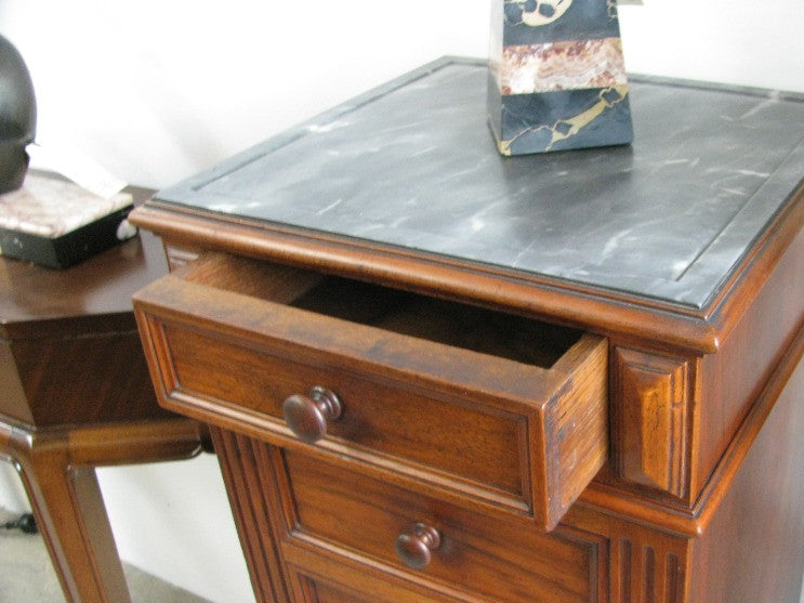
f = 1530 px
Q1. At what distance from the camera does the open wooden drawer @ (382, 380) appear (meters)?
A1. 1.057 meters

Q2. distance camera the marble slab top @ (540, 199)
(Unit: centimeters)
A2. 117.6 centimeters

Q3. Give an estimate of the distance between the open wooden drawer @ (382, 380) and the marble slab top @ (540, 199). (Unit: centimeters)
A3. 21.4 centimeters

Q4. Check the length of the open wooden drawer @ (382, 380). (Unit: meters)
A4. 0.343 meters

